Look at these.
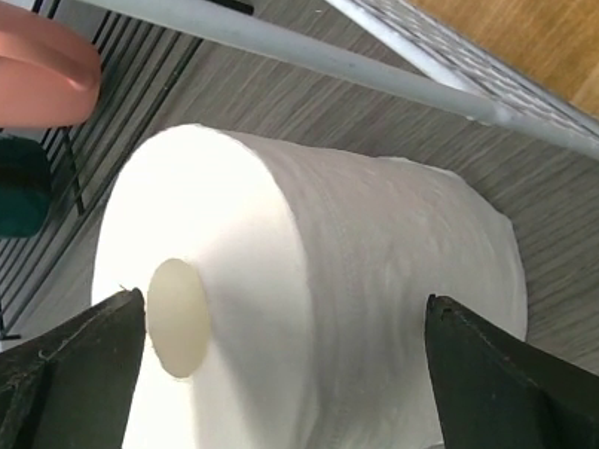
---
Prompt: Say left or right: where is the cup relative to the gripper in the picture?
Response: left

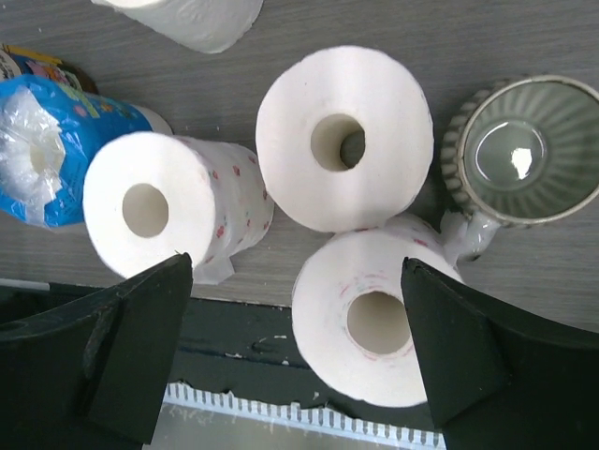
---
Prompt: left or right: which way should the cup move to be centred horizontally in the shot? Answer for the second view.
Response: left

